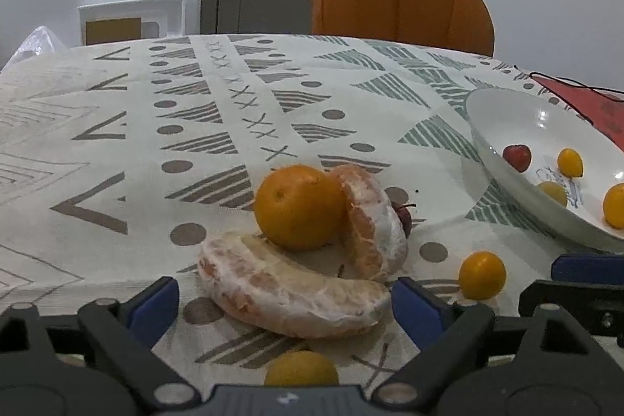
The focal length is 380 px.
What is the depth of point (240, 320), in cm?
14.6
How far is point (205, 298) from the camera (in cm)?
15.8
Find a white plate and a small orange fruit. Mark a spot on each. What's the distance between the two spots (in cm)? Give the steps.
White plate: at (503, 116), depth ~ 29.7 cm
Small orange fruit: at (297, 202), depth ~ 16.9 cm
Difference across the image ~ 20.1 cm
Depth difference = 29.7 - 16.9 = 12.8 cm
Straight-line distance = sqrt(difference across the image**2 + depth difference**2) = sqrt(20.1**2 + 12.8**2) = 23.8 cm
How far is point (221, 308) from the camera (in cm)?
15.0
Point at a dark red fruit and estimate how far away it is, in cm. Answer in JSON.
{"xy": [517, 156], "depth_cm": 24.7}
